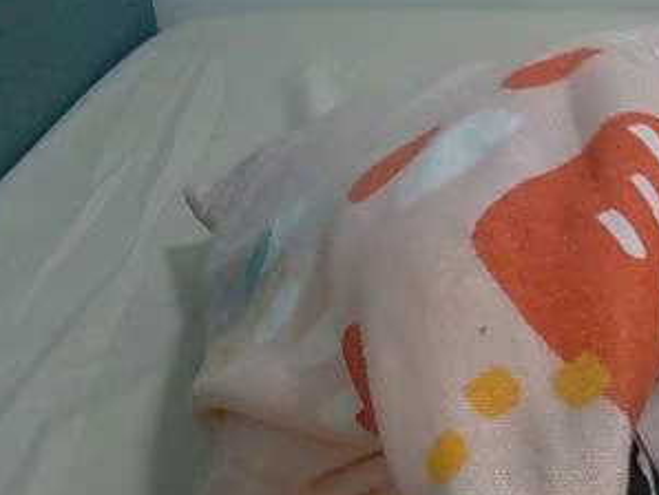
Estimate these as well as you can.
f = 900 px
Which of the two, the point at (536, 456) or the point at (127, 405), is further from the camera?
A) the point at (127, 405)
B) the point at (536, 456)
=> A)
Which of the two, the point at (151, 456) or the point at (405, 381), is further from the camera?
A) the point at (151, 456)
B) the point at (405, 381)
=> A)
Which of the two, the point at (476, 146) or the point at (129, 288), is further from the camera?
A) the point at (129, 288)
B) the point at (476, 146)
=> A)
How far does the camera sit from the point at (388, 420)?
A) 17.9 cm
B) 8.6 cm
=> B)
